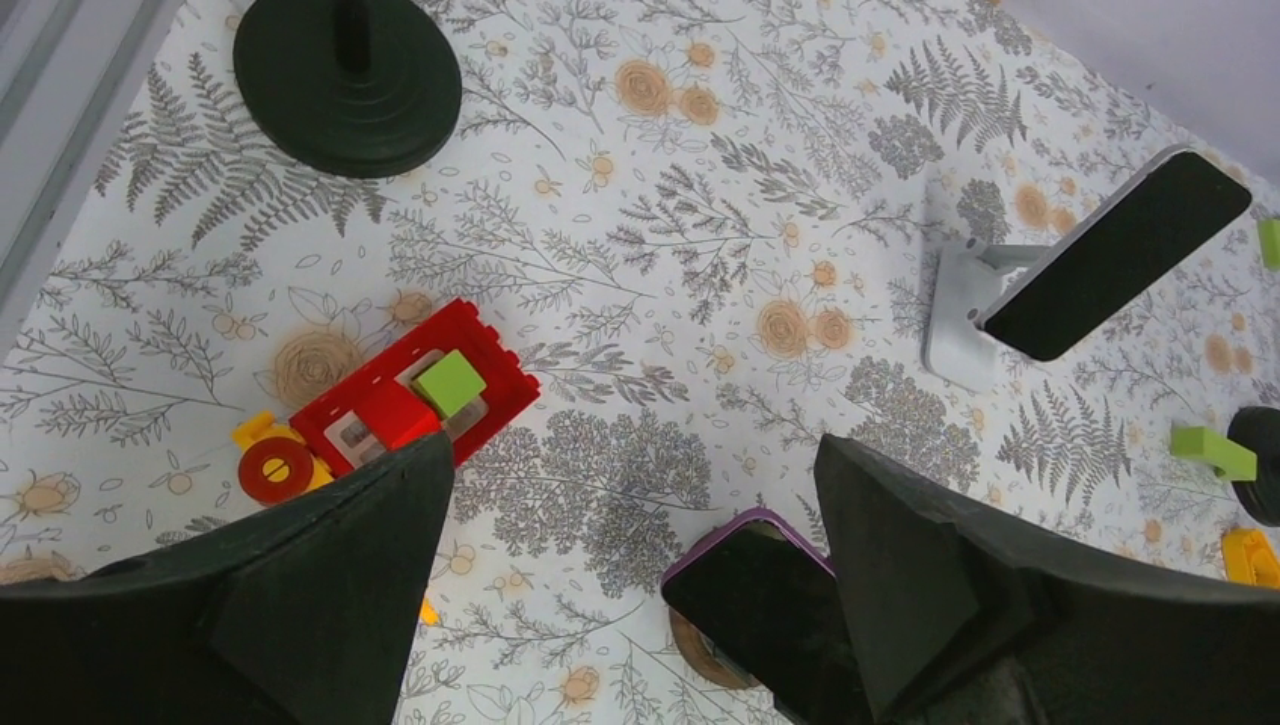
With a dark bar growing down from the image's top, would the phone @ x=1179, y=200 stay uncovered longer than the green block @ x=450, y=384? no
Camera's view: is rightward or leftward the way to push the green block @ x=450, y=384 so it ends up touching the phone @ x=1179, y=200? rightward
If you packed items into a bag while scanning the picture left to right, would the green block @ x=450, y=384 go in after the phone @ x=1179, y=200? no
